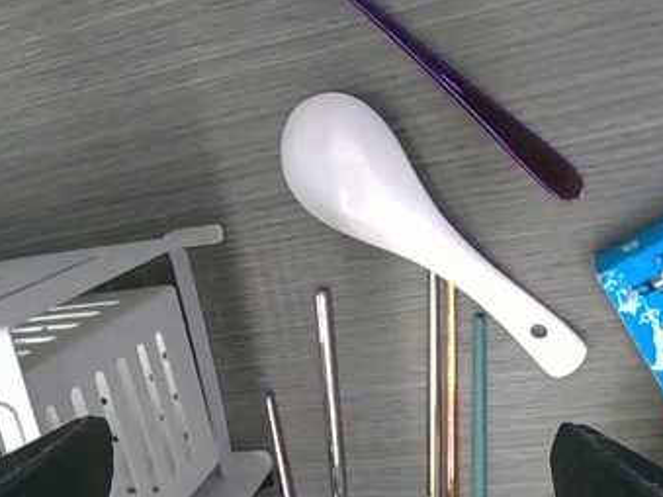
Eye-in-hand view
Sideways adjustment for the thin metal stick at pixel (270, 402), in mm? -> 27 mm to the left
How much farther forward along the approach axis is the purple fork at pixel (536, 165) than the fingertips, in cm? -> 13.3 cm
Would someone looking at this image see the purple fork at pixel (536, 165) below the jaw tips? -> no
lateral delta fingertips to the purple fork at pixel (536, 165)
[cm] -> 6.9 cm to the right
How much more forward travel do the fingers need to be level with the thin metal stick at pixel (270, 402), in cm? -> 10.5 cm
